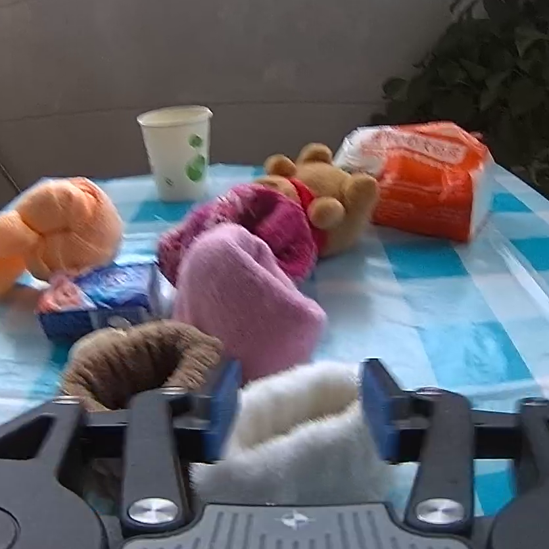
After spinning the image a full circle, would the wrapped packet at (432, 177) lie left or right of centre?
right

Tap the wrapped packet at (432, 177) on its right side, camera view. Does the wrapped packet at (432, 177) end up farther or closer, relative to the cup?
closer

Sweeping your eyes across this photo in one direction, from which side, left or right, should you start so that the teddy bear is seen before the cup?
right

